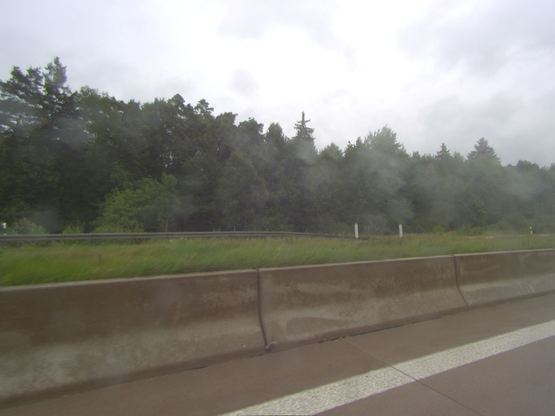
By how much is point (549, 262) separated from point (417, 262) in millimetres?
4088

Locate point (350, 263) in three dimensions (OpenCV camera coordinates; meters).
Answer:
(0.96, 0.71, 4.48)

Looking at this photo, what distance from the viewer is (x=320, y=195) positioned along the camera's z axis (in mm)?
54504

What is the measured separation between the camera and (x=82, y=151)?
4778 cm

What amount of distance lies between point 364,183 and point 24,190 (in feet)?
158

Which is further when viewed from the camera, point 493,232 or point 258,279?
point 493,232

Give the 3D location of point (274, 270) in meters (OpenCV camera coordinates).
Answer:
(-0.03, 0.69, 3.93)

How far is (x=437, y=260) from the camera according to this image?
5.28 meters

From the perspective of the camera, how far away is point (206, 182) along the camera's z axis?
5124 cm

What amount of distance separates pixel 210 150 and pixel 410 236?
47.5 m

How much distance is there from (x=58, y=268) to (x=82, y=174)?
50760mm

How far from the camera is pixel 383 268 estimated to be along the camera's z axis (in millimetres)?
4754

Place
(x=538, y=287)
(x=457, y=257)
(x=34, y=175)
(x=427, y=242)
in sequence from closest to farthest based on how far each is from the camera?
(x=457, y=257) → (x=427, y=242) → (x=538, y=287) → (x=34, y=175)

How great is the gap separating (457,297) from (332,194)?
56.3 m

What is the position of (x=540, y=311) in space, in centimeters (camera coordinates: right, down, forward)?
(407, 153, 520)

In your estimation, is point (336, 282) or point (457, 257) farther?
point (457, 257)

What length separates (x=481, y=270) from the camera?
5.83 meters

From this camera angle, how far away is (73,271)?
11.0 feet

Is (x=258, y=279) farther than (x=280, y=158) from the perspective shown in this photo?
No

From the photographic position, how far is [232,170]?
47539 mm

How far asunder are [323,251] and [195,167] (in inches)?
1864

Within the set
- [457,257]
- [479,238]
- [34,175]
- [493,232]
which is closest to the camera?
[457,257]

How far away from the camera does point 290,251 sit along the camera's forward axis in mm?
4471
